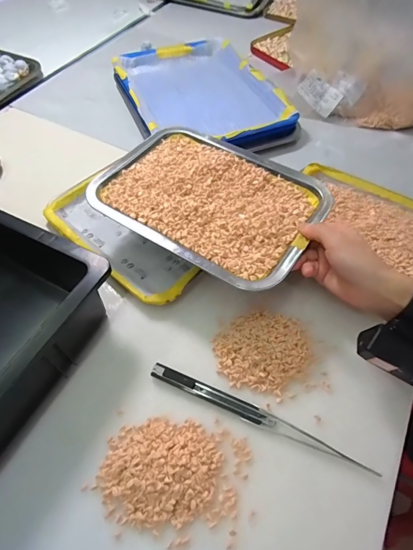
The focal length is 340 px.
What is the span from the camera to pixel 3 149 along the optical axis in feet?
1.937

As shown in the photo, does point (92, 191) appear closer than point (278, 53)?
Yes

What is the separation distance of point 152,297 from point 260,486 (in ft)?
0.719

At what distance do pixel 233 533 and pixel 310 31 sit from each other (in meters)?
0.725

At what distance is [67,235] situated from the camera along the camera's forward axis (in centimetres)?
45.8

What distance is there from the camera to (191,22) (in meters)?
0.846

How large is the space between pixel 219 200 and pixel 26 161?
375 mm

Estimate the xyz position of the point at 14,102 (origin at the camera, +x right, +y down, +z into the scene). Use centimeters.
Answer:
(-37.8, -33.9, 66.4)

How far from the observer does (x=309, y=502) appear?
0.309 m

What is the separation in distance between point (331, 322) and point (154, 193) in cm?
26.1

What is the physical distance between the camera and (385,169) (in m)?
0.583

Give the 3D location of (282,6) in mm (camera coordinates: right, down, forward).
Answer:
(196, -696, 875)

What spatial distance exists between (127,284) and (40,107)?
0.481 metres

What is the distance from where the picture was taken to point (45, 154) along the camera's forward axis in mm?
589

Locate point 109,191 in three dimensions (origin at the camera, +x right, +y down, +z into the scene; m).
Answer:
(-0.119, -0.103, 0.416)

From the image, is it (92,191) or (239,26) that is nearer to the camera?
(92,191)

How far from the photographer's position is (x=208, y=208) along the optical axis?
1.319 ft

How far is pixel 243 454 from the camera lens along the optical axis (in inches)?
12.73

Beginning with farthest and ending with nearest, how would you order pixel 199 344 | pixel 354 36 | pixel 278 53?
1. pixel 278 53
2. pixel 354 36
3. pixel 199 344

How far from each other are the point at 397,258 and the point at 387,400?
18.9cm

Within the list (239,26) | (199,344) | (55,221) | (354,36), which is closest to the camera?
(199,344)

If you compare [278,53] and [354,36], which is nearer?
[354,36]

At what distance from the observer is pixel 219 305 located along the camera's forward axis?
0.413m
